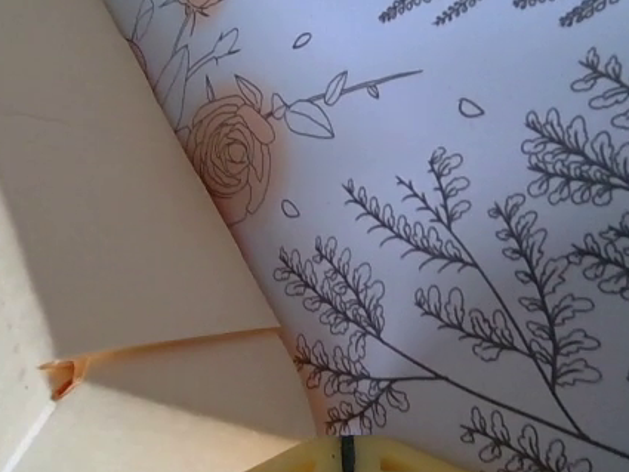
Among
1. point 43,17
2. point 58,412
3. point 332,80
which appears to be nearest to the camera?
point 58,412

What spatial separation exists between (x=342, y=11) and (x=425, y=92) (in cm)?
2.3

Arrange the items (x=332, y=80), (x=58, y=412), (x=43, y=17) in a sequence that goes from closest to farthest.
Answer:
(x=58, y=412)
(x=332, y=80)
(x=43, y=17)

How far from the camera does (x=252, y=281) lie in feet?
0.36

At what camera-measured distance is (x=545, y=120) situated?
0.248 feet

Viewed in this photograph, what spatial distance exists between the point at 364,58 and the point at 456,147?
23mm

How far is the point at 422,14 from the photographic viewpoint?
8.8 centimetres

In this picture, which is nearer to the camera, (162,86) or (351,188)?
(351,188)

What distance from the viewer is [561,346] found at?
0.07 m

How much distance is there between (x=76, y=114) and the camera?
0.351ft

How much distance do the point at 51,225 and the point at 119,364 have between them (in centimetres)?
2.4

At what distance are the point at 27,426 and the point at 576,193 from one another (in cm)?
7.9

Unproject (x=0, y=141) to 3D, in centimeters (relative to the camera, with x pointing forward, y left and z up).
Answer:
(9.1, 4.8, 1.5)

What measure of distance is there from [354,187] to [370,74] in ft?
0.06

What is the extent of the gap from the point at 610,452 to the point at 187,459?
60mm

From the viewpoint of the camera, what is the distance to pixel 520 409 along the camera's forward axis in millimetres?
78

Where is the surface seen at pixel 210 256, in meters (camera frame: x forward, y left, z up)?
(0.105, 0.019, -0.004)

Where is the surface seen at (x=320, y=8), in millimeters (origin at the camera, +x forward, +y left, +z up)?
(101, -1, 39)

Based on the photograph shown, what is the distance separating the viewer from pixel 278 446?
9.1 cm

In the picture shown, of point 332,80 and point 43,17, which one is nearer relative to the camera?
point 332,80

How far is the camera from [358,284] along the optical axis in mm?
96

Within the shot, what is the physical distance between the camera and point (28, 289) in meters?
0.08

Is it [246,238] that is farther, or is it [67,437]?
[246,238]
